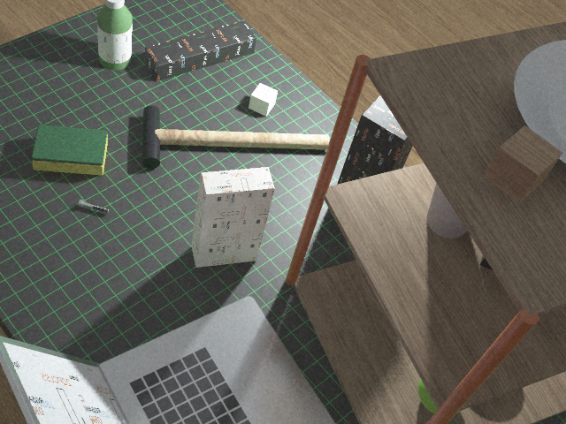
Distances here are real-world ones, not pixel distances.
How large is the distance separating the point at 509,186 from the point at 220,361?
488 millimetres

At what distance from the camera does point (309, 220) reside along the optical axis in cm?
102.1

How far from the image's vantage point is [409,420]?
1049 mm

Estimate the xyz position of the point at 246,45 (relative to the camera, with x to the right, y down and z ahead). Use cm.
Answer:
(-6.5, -29.5, 140.0)

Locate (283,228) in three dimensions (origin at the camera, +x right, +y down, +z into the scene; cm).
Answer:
(0.1, 2.5, 120.9)

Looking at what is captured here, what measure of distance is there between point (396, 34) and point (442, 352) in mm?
1779

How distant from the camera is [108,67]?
4.411 feet

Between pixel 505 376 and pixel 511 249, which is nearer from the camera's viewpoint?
pixel 511 249

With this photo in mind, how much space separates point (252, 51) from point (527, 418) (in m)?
0.767

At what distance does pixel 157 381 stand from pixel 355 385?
26.4 cm

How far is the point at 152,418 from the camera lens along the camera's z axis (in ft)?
3.244

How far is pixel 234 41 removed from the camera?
1384 millimetres

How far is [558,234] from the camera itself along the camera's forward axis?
2.339ft

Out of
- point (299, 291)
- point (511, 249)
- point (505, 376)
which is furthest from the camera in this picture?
point (299, 291)

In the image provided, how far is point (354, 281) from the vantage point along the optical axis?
3.818 ft

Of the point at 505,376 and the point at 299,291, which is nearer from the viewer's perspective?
the point at 505,376

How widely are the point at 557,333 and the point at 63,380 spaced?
565mm

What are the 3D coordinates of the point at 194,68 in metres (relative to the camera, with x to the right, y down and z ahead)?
(-0.155, -0.250, 1.372)

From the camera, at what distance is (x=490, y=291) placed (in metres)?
0.929

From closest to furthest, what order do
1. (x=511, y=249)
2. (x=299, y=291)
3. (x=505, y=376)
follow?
(x=511, y=249) < (x=505, y=376) < (x=299, y=291)

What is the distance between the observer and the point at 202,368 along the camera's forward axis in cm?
103.9

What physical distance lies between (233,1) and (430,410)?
1725mm
